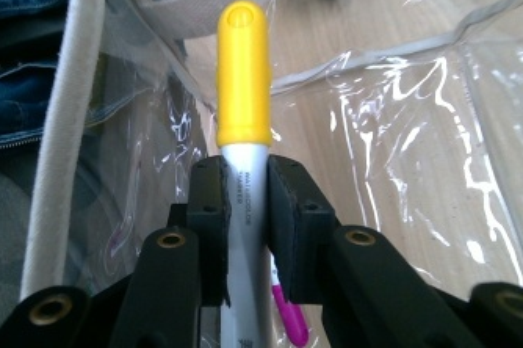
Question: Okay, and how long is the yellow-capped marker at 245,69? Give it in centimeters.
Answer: About 4.8 centimeters.

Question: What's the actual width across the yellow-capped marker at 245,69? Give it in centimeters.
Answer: It's about 1.8 centimeters across.

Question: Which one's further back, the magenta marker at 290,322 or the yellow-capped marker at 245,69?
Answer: The magenta marker sits farther back.

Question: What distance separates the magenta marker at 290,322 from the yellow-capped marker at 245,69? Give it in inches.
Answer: It's about 8.1 inches.

